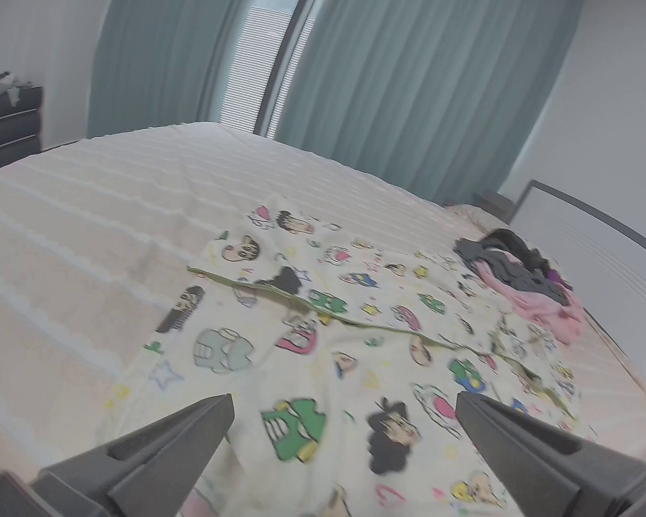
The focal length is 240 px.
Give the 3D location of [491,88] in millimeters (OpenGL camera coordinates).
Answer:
(1134, 1212, -1284)

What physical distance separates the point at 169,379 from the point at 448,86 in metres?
1.901

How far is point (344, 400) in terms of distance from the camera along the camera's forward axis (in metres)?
0.171

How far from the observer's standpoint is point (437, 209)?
3.952 ft

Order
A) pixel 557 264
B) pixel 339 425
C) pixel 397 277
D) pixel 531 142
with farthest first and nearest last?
pixel 531 142, pixel 557 264, pixel 397 277, pixel 339 425

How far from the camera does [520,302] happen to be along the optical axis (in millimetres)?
454

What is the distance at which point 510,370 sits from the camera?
25.3 cm

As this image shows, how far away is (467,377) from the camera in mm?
232

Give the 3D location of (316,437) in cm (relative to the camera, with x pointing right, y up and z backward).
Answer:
(-0.6, -11.8, -13.8)

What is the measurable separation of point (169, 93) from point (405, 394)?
2.116 m

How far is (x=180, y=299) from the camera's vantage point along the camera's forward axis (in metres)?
0.203

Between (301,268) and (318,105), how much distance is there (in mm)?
1492

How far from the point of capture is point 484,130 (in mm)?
1451

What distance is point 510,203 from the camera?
4.865ft

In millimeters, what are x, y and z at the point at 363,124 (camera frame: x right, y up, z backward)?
(247, 869, -1475)

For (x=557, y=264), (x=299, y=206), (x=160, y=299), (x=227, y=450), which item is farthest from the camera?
(x=557, y=264)

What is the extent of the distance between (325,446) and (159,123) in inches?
84.14

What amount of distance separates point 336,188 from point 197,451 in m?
0.777

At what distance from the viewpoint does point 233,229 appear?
32.1cm

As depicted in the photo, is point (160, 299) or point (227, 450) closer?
point (227, 450)

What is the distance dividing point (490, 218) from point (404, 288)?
4.036 ft

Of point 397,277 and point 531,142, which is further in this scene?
point 531,142

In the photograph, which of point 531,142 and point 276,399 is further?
point 531,142
